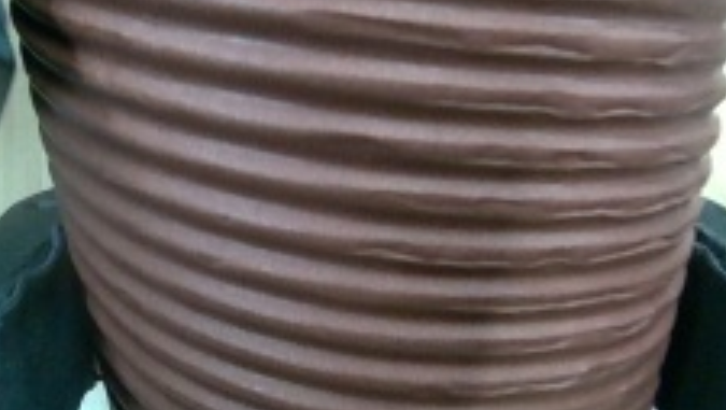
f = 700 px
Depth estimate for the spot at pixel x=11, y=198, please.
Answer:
22.3 centimeters.
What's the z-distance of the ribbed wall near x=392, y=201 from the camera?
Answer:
5.4 centimeters.
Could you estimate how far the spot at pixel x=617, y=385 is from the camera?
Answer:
6.9 centimeters.
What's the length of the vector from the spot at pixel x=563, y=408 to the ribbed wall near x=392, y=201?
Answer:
2.8 centimeters.
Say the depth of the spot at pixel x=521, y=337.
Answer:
6.1 centimeters.
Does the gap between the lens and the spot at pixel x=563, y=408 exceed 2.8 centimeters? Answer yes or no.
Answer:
Yes.
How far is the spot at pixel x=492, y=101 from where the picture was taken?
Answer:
5.1 centimeters.
